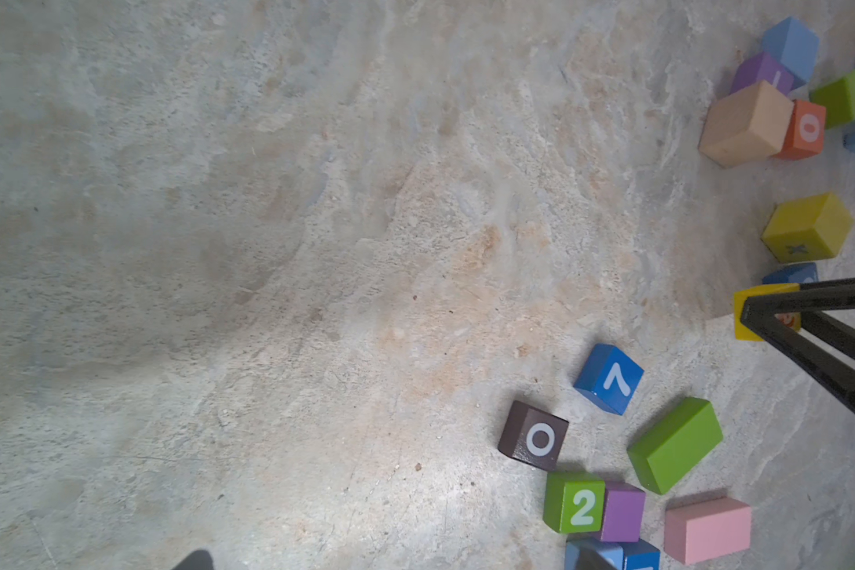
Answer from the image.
- How much left-right adjustment before the fingers are lined up with the cube seen at (750, 116)? No need to be exact. Say it as you would aloud.
- Twenty-one centimetres to the right.
- need to line the fingers up with the pink block, which way, left or right?
- Right.
- What forward advance puts the fingertips level with the cube seen at (750, 116)? No need to be exact. Say it as you would aloud.
- Nineteen centimetres.
- How far should the end effector advance along its axis to be level with the pink block? No need to be exact. Say it as you would aloud.
- Eleven centimetres.
